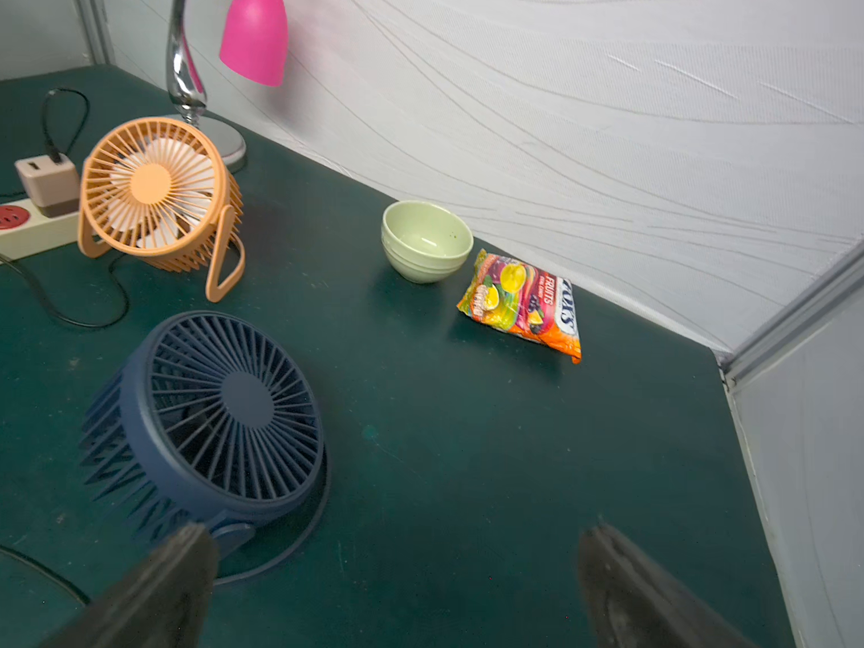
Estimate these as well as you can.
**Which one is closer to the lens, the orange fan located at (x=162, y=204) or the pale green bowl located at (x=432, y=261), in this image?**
The orange fan

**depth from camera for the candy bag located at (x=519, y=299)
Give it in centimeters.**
Around 46.6cm

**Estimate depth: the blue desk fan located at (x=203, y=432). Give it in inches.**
Around 8.1in

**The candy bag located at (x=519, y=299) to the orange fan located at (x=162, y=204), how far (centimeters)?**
Around 39.5cm

